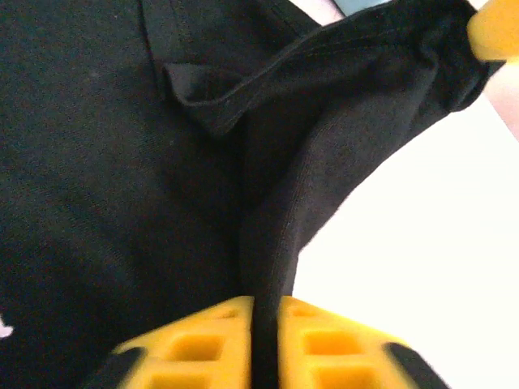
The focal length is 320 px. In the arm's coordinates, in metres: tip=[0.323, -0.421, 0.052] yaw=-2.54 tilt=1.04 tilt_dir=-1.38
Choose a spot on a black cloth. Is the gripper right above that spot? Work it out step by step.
Black cloth: at (186, 138)
Going straight down, the gripper lands at: (222, 320)
Error right in the image ≈ -0.022 m
Error up in the image ≈ 0.067 m
Image right, in the arm's axes = (cos(yaw), sin(yaw)) = (cos(-2.54), sin(-2.54)) = (-0.824, -0.566)
Image up, in the arm's axes = (-sin(yaw), cos(yaw)) = (0.566, -0.824)
Move = error right * image right + error up * image up = -0.022 * (-0.824, -0.566) + 0.067 * (0.566, -0.824) = (0.056, -0.043) m
Target = tip + move = (0.323, -0.421) + (0.056, -0.043) = (0.379, -0.464) m
Length of the move = sqrt(0.056^2 + (-0.043)^2) = 0.071 m
Lined up (within 0.02 m)? 0.071 >= 0.02, so no
